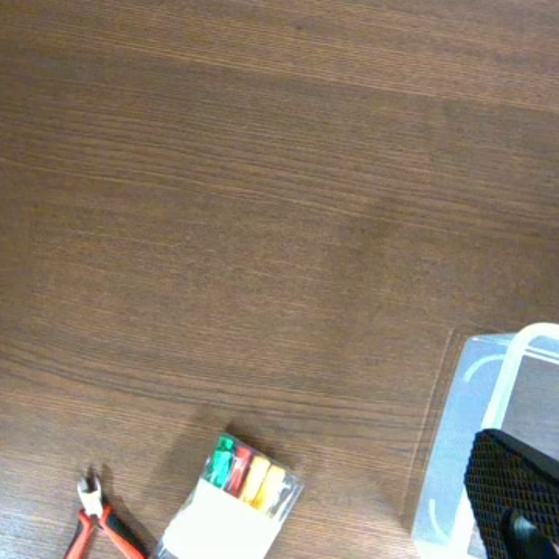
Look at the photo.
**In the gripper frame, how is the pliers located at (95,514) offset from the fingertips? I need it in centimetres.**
10.2 centimetres to the left, then 24.9 centimetres down, then 18.8 centimetres forward

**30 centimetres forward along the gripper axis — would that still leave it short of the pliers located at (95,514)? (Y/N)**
N

